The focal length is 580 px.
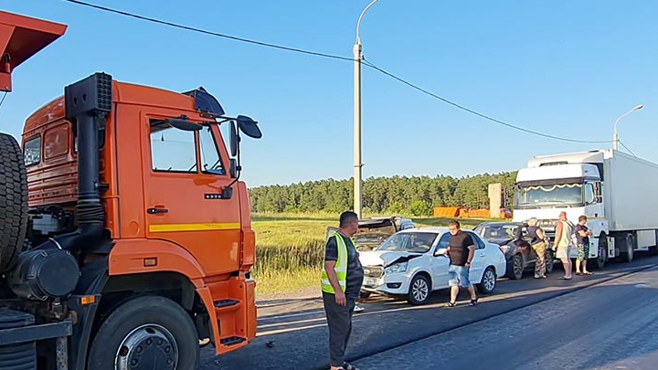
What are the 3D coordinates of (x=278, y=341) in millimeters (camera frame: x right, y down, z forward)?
(-722, 2169, 7914)

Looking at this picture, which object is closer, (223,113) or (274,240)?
(223,113)

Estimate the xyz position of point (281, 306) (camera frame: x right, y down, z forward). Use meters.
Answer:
(-0.97, 2.39, 11.26)

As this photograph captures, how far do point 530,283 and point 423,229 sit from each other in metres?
3.98

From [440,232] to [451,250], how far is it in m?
1.38

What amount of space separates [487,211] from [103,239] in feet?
232

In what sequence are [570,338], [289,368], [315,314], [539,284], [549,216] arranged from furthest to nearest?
[549,216] > [539,284] > [315,314] > [570,338] > [289,368]

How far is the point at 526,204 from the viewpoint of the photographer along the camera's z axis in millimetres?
20738

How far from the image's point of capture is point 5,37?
12.2 feet

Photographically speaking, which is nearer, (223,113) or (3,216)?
(3,216)

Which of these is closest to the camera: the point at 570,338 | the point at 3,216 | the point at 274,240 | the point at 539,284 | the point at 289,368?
the point at 3,216

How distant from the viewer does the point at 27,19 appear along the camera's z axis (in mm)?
3827

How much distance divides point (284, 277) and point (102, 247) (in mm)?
11681

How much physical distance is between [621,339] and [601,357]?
1313mm

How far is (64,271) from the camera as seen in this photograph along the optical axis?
3.97 m

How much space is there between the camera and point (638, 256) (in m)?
27.8

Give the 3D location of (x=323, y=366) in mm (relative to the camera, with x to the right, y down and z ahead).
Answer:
(-88, 2049, 6493)

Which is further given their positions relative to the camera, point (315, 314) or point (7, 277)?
point (315, 314)

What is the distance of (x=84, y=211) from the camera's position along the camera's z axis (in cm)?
452

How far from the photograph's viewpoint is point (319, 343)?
25.5ft

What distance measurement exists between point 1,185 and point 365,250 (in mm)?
10609

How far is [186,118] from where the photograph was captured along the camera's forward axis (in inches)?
203

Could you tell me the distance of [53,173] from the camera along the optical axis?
504 cm
